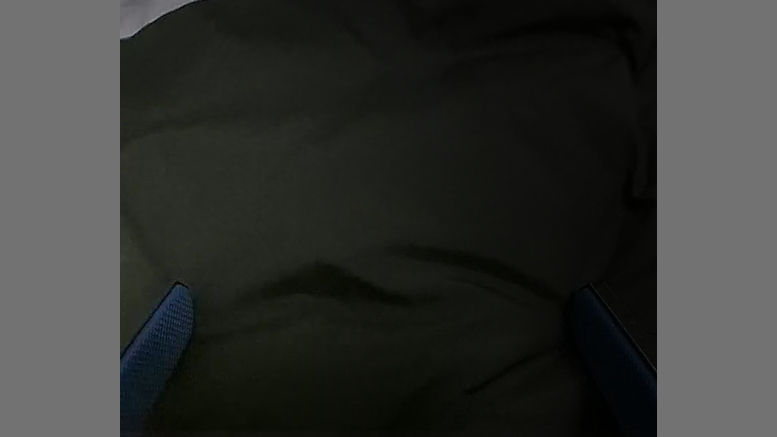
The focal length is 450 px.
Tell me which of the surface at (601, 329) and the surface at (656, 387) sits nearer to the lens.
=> Between the surface at (601, 329) and the surface at (656, 387), the one that comes first in depth is the surface at (656, 387).
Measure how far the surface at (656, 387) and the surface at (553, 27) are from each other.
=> The real-world distance between the surface at (656, 387) and the surface at (553, 27) is approximately 12.2cm.
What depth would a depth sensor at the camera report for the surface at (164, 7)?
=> From the viewpoint of this photo, the surface at (164, 7) is 36.0cm away.
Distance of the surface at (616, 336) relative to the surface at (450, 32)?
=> Taking depth into account, the surface at (450, 32) and the surface at (616, 336) are 10.8cm apart.
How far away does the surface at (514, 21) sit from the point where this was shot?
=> The image puts the surface at (514, 21) at a depth of 14.0cm.
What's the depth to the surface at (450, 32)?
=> Seen from the camera, the surface at (450, 32) lies at a depth of 14.1cm.
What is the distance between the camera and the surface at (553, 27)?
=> Along the camera's viewing axis, the surface at (553, 27) is 14.0cm out.
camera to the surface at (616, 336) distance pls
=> The surface at (616, 336) appears at a camera distance of 9.0cm.
